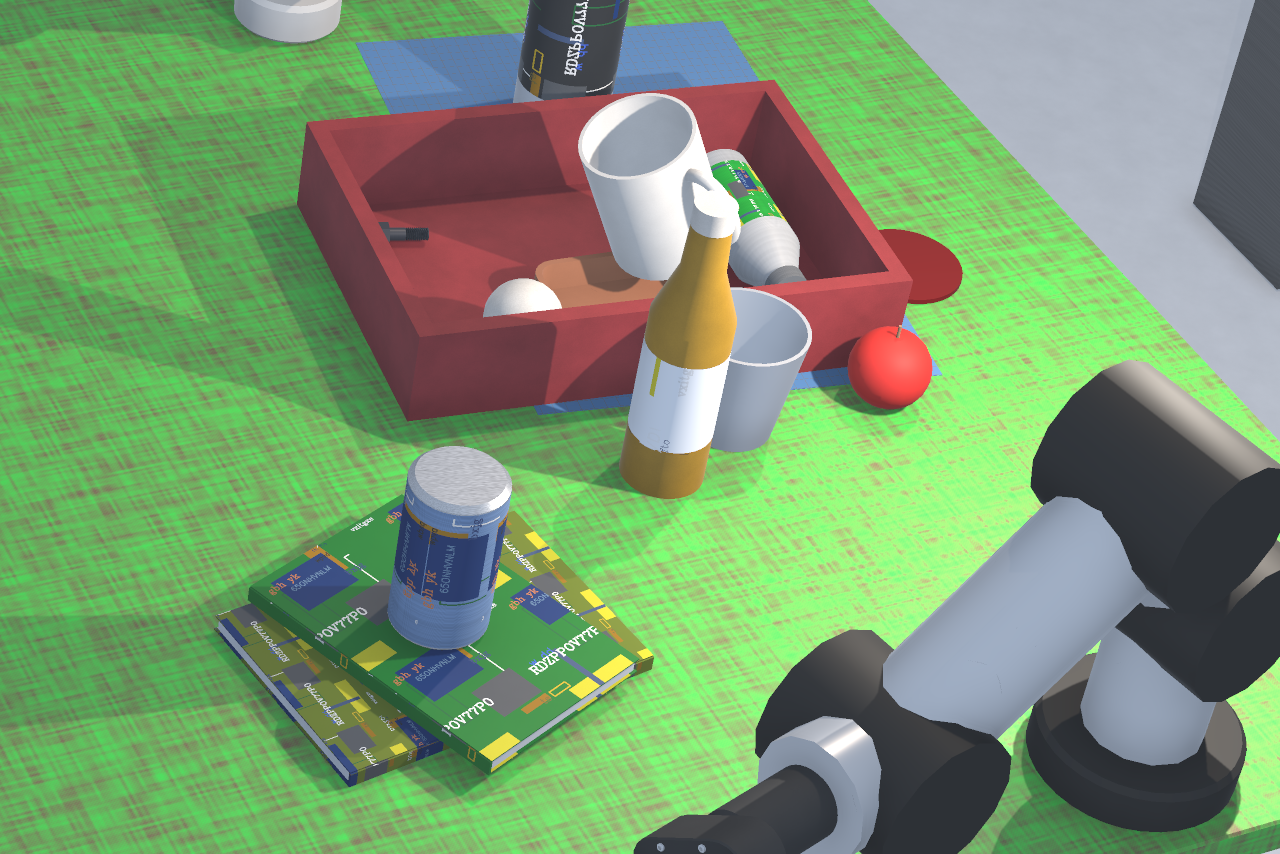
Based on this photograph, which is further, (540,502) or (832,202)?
(832,202)

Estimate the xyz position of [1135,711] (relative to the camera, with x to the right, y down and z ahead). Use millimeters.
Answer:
(315, 181, 2315)

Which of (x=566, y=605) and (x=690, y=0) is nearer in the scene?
(x=566, y=605)

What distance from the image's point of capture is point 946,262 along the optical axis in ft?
9.161

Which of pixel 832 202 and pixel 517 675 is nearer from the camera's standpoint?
pixel 517 675

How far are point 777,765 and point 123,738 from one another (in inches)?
16.14

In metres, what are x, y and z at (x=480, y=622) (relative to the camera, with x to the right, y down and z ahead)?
(-0.102, 0.125, 2.332)

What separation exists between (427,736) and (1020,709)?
1.230 ft

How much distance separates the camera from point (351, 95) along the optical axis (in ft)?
9.354

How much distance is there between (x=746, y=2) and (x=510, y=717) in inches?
37.04

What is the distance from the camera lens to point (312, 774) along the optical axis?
7.427ft

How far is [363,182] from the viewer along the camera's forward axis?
2.720 meters

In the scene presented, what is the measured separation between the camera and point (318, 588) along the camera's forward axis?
2363 millimetres

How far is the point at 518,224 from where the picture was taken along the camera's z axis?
2.746 m

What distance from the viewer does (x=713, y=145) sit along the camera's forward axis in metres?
2.825

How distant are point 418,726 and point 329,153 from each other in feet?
1.758

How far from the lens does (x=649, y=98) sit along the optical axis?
2.637 metres
